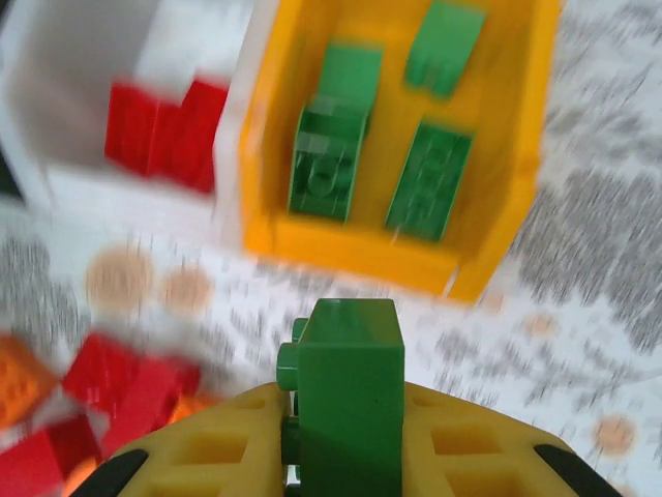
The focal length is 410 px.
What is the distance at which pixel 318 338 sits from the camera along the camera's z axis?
72mm

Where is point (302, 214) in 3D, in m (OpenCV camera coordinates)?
(-0.016, -0.017, 0.203)

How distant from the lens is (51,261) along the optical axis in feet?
0.796

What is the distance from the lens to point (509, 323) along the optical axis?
22.6cm

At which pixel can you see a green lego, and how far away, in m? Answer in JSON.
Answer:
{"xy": [350, 388], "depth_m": 0.070}

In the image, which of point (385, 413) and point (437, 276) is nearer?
point (385, 413)

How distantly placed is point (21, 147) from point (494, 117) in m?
0.234

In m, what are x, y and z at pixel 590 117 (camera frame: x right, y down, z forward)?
(0.157, -0.080, 0.245)

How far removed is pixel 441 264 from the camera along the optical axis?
19.0 cm

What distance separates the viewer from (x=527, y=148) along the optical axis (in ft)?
0.538

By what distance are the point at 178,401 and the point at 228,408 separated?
0.142 meters

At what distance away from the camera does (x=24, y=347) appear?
0.233 metres

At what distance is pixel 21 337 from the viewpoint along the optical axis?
0.235 m

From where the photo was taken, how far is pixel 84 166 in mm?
233

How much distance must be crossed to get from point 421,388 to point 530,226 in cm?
18.3

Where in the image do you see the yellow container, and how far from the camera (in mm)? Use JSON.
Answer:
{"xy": [363, 255], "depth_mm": 193}

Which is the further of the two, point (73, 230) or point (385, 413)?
point (73, 230)

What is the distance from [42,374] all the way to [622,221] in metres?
0.342
